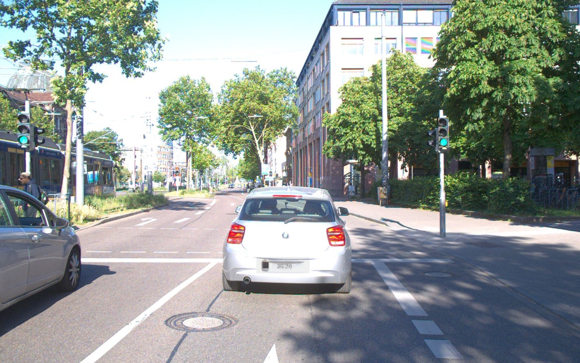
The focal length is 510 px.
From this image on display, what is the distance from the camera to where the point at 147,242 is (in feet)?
43.3

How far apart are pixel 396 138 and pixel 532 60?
16208mm

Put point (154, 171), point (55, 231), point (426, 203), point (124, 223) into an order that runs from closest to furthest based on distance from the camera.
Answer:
1. point (55, 231)
2. point (124, 223)
3. point (426, 203)
4. point (154, 171)

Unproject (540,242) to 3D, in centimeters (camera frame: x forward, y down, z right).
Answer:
(1257, 143, 615)

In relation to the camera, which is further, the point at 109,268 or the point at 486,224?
the point at 486,224

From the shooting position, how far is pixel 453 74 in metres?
20.8

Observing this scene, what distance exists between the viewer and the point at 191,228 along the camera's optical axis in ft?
55.6

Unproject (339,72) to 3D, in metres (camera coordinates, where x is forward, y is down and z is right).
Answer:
(57.98, -11.69, 5.62)

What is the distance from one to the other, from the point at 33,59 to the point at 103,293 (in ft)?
48.7

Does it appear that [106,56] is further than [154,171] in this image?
No

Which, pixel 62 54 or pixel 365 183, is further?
pixel 365 183

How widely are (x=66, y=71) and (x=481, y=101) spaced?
54.5 ft

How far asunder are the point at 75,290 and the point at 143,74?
1330 centimetres

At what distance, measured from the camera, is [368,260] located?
1026cm

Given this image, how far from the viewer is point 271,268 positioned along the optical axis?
6343mm

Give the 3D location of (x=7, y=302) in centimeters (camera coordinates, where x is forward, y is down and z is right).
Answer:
(524, 116, -285)

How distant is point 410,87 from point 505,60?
15.3 m

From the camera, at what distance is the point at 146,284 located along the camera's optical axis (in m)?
7.48

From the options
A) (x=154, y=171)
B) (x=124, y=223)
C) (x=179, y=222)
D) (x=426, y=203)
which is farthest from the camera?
(x=154, y=171)

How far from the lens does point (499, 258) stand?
10.2m

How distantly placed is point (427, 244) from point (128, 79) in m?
12.0

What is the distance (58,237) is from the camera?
6.37 meters

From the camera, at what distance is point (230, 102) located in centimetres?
7814
